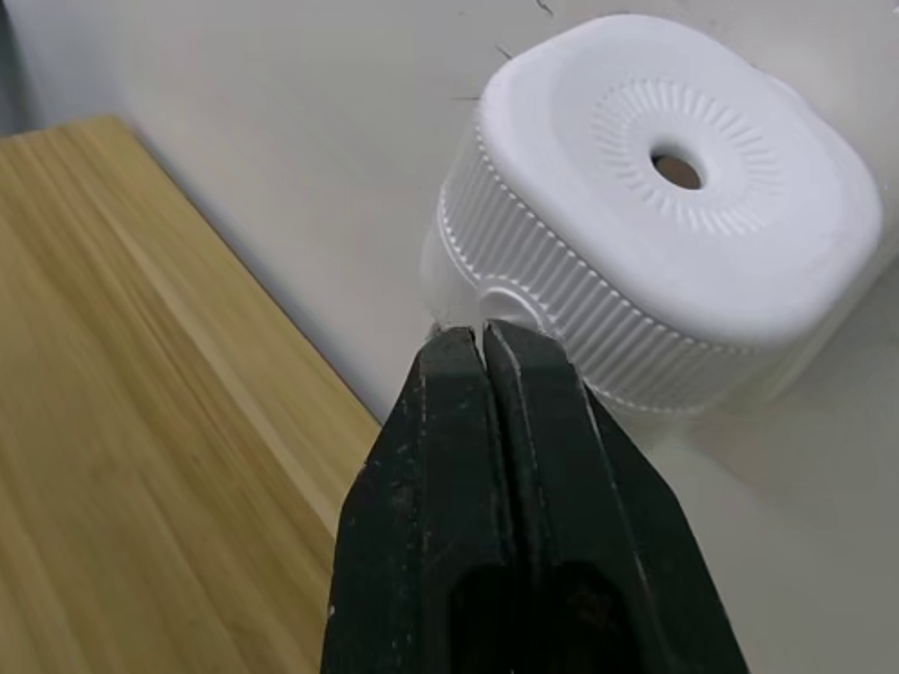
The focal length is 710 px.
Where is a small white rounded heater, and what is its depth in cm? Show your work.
Pixel: (652, 205)
Endpoints: (472, 130), (830, 307)
Size in pixels = √((830 - 472)² + (307 - 130)²) = 399 px
Actual size ≈ 5.4 cm
Distance = focal length · actual size / size in pixels = 710 · 5.4 / 399 = 9.6 cm
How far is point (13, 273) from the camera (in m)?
0.432
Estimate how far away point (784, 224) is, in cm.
10.1
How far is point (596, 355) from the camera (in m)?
0.094
